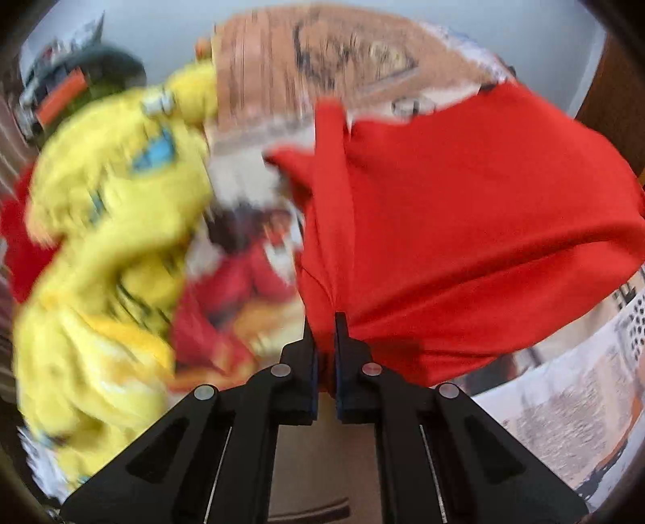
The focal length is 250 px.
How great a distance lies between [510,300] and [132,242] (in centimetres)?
22.6

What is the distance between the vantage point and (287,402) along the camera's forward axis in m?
0.068

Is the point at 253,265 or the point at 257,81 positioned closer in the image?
the point at 253,265

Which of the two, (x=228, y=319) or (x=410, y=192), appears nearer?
(x=410, y=192)

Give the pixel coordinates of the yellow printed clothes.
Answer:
(101,242)

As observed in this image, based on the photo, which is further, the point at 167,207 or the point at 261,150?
the point at 261,150

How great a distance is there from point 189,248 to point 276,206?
89 mm

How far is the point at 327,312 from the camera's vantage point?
0.116 meters

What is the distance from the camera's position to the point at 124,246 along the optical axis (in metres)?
0.127

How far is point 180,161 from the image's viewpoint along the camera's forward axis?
16.7 centimetres

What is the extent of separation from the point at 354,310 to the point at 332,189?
2.95 inches

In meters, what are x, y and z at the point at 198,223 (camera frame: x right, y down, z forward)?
(-0.099, -0.029, 0.179)

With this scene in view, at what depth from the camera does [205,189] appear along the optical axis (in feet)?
0.601

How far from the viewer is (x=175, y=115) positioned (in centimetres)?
20.1

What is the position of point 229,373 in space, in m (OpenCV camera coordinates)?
(-0.063, 0.078, 0.148)

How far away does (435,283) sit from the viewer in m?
0.106

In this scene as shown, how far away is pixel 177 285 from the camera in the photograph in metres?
0.162

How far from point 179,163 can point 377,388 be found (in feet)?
0.665
